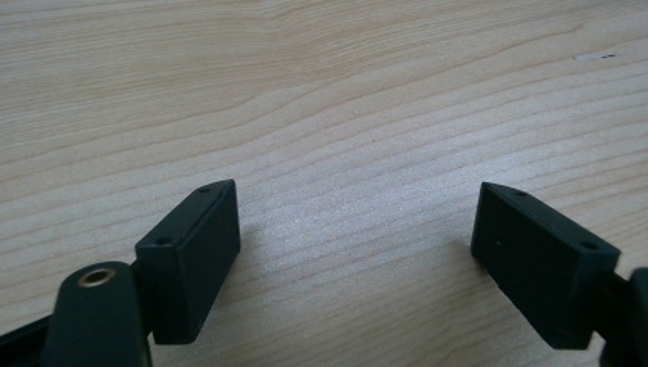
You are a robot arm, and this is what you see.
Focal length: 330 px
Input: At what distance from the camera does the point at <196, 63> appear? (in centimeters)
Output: 14.4 centimeters
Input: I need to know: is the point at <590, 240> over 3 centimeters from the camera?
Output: yes
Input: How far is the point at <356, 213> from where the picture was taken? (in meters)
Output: 0.110 meters
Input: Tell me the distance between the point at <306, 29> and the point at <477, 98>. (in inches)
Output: 3.2 inches
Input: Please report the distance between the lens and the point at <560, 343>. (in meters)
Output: 0.065 meters
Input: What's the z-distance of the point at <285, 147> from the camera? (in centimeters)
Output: 12.2 centimeters
